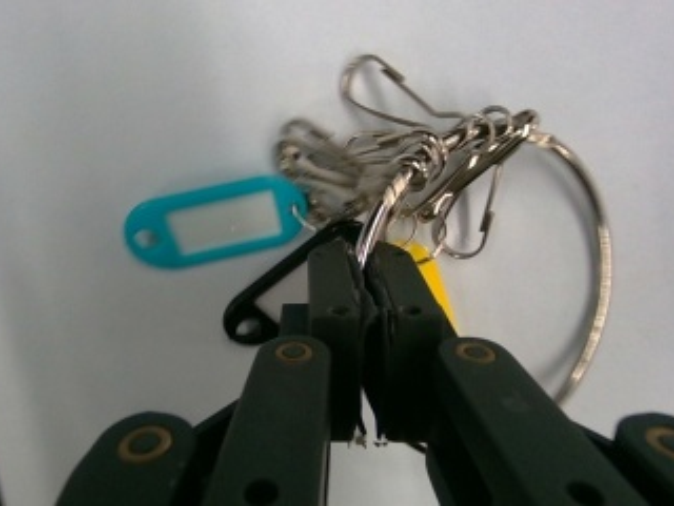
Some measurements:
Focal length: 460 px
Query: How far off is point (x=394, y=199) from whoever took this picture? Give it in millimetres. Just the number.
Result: 96
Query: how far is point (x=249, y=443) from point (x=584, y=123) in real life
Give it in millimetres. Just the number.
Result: 131
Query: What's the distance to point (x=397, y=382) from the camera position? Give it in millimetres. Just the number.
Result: 80
